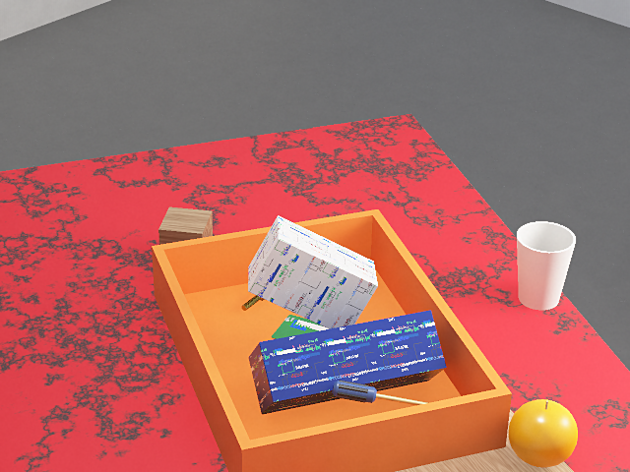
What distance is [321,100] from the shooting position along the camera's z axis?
4213mm

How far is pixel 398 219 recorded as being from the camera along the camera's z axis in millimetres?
1934

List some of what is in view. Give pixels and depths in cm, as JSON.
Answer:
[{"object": "screwdriver", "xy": [364, 393], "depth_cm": 150.8}, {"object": "cup", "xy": [542, 263], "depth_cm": 170.7}]

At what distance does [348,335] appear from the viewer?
5.078ft

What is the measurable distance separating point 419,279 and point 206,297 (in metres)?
0.278

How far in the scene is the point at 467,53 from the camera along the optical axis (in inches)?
177.87

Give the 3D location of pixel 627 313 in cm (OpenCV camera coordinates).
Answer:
(73.8, 18.2, 329.6)

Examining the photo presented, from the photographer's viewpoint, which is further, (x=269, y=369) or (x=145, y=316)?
(x=145, y=316)

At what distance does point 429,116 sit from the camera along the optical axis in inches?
162.88

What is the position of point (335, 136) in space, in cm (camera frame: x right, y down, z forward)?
(3.1, -15.3, 213.9)

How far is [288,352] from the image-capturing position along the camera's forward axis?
1526 millimetres

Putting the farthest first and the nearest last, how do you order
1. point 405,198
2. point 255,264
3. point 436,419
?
point 405,198
point 255,264
point 436,419

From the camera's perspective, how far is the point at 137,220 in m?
1.920

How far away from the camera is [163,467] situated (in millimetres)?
1495

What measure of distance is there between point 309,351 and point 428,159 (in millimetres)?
624

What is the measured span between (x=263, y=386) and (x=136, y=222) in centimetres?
46.2

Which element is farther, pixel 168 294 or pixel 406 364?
pixel 168 294

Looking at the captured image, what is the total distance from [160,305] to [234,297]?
0.095 meters
